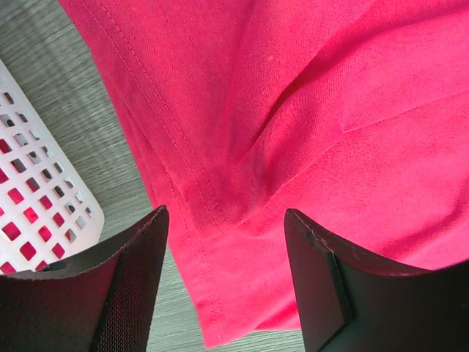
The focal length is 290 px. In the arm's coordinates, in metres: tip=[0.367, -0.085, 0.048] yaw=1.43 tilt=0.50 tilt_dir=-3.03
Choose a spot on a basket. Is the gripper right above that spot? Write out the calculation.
Basket: at (51, 215)
Going straight down, the gripper lands at: (234, 191)
Gap right in the image ≈ -0.085 m
Gap up in the image ≈ 0.002 m
Image right, in the arm's axes = (cos(yaw), sin(yaw)) = (cos(1.43), sin(1.43)) = (0.140, 0.990)
Image up, in the arm's axes = (-sin(yaw), cos(yaw)) = (-0.990, 0.140)
Move = gap right × image right + gap up × image up = -0.085 × (0.140, 0.990) + 0.002 × (-0.990, 0.140) = (-0.014, -0.084) m
Target = tip + move = (0.367, -0.085) + (-0.014, -0.084) = (0.353, -0.169) m
Distance to move = √((-0.014)² + (-0.084)²) = 0.085 m
Lined up (within 0.02 m)? 0.085 ≥ 0.02, so no
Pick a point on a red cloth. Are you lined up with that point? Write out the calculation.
Red cloth: at (259, 108)
Going straight down, the gripper lands at: (234, 191)
Gap right in the image ≈ 0.013 m
Gap up in the image ≈ 0.050 m
Image right, in the arm's axes = (cos(yaw), sin(yaw)) = (cos(1.43), sin(1.43)) = (0.140, 0.990)
Image up, in the arm's axes = (-sin(yaw), cos(yaw)) = (-0.990, 0.140)
Move = gap right × image right + gap up × image up = 0.013 × (0.140, 0.990) + 0.050 × (-0.990, 0.140) = (-0.048, 0.020) m
Target = tip + move = (0.367, -0.085) + (-0.048, 0.020) = (0.319, -0.065) m
Distance to move = √((-0.048)² + 0.020²) = 0.052 m
Lined up (within 0.02 m)? 0.052 ≥ 0.02, so no
